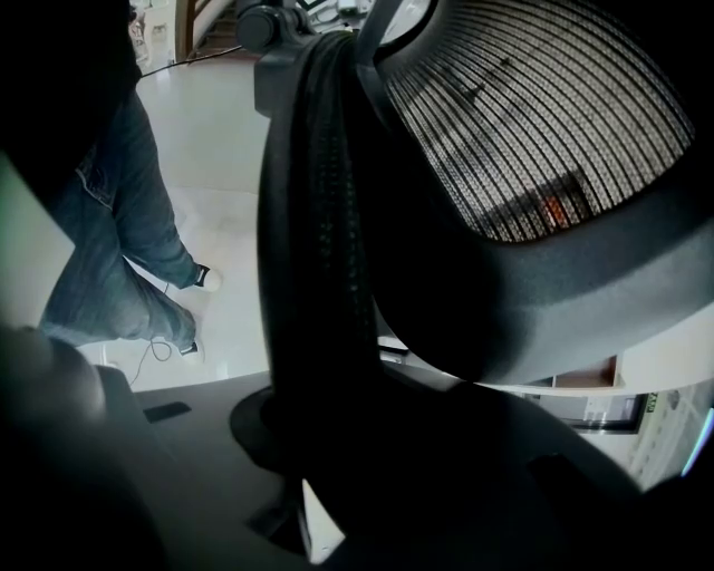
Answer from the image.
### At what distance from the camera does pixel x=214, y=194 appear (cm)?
70.6 cm

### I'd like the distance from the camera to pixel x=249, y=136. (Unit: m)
0.468 m

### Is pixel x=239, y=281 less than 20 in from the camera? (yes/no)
no

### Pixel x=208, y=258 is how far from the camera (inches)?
32.3 in

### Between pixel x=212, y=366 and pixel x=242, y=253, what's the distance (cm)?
68.0 cm

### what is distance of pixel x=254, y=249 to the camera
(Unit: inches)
37.6 in

